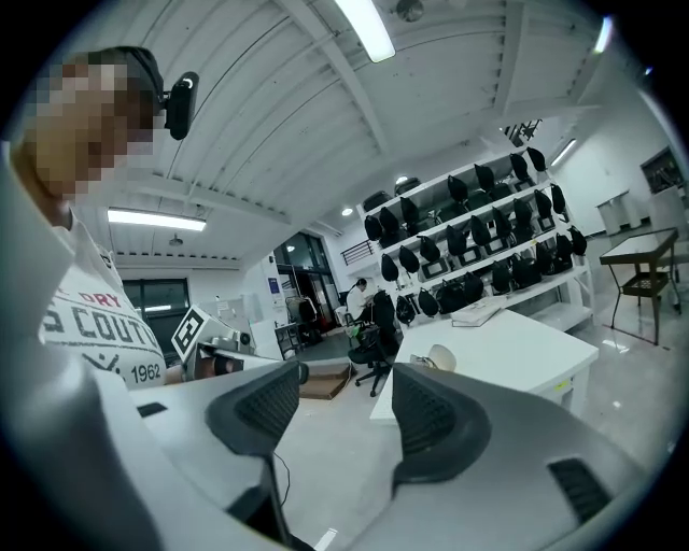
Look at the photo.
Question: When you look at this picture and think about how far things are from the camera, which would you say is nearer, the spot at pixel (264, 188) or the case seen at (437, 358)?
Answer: the case seen at (437, 358)

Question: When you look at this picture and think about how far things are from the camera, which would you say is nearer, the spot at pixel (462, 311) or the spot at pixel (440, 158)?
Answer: the spot at pixel (462, 311)

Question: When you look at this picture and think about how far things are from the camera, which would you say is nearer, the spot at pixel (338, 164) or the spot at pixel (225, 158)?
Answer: the spot at pixel (225, 158)

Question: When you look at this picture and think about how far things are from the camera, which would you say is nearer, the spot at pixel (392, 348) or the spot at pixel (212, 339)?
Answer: the spot at pixel (212, 339)

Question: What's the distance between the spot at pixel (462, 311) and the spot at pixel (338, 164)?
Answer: approx. 217cm

